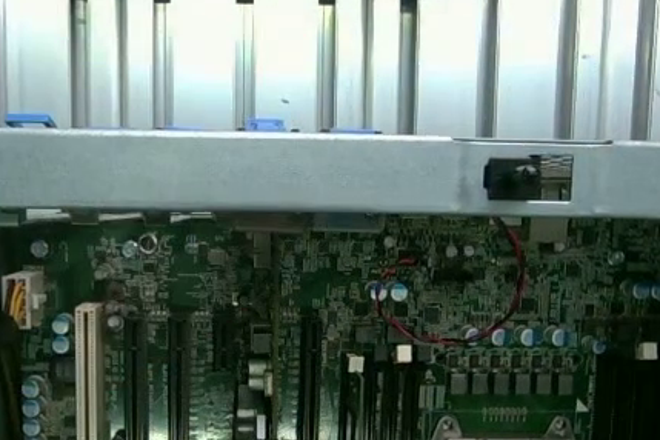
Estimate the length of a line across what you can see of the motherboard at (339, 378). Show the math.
Physical size ≈ 27.3 cm
Edge pixels: (24, 369), (594, 386)
Apparent size = √((594 − 24)² + (386 − 369)²) = 570 px
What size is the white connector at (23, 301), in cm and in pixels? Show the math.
Physical size ≈ 2.4 cm
Edge pixels: (23, 271), (23, 328)
Apparent size = 328 − 271 = 57 px
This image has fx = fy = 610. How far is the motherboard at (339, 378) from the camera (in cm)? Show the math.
Depth = focal length × physical size / apparent size = 610 × 27.3 / 570 = 29.2 cm
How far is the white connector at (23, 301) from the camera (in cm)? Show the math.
Depth = focal length × physical size / apparent size = 610 × 2.4 / 57 = 25.7 cm
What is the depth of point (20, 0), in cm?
28.7
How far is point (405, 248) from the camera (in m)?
0.282
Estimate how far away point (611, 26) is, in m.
0.297
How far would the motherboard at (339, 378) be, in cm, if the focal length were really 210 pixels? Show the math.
Depth = focal length × physical size / apparent size = 210 × 27.3 / 570 = 10.1 cm
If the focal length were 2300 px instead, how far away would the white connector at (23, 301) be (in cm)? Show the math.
Depth = focal length × physical size / apparent size = 2300 × 2.4 / 57 = 96.8 cm
